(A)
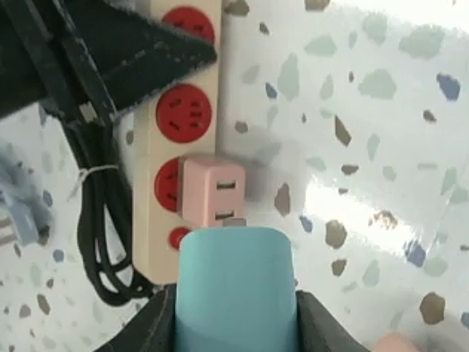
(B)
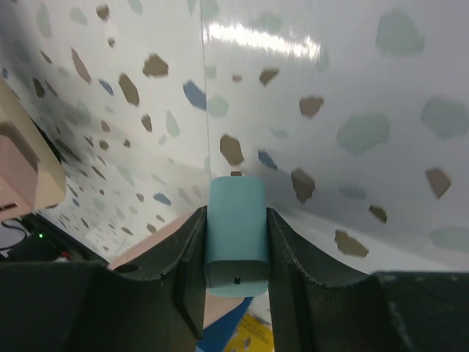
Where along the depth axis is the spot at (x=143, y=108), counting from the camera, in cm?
About 16.9 cm.

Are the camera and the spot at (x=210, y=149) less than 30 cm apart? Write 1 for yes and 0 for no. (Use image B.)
1

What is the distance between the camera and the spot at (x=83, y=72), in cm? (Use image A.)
The camera is 31.1 cm from the spot at (x=83, y=72).

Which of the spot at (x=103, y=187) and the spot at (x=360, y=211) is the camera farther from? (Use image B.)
The spot at (x=103, y=187) sits farther back.

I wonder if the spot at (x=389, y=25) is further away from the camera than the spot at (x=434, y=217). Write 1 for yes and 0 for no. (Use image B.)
0

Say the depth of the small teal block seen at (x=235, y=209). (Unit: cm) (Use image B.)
It's 12.7 cm away.

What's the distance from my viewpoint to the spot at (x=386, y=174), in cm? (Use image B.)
About 11.3 cm from the camera.

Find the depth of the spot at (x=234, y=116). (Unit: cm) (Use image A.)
38.6 cm or so.

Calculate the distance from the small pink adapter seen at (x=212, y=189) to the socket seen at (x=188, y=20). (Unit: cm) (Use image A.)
The distance is about 10.3 cm.

